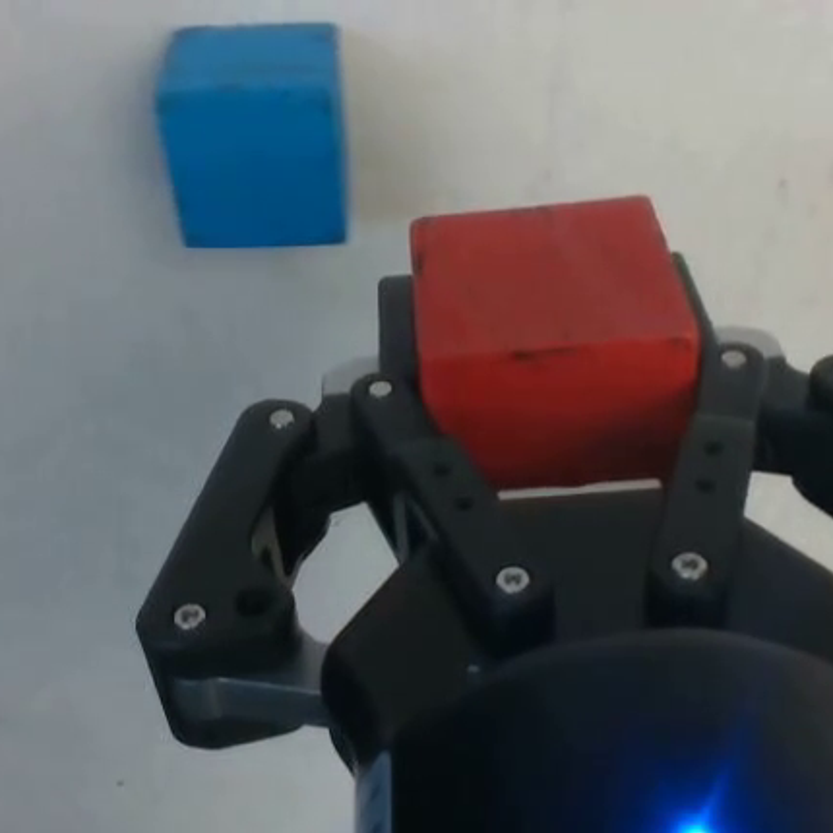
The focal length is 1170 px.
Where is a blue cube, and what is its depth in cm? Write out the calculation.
Location: (252, 130)
Endpoints: (162, 140), (344, 132)
Size in pixels = √((344 − 162)² + (140 − 132)²) = 182 px
Actual size ≈ 5.1 cm
Distance from the camera = focal length × actual size ÷ size in pixels = 1170 × 5.1 ÷ 182 = 32.8 cm
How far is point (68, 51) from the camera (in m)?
0.369
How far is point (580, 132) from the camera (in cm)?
38.5
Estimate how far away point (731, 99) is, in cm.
37.8
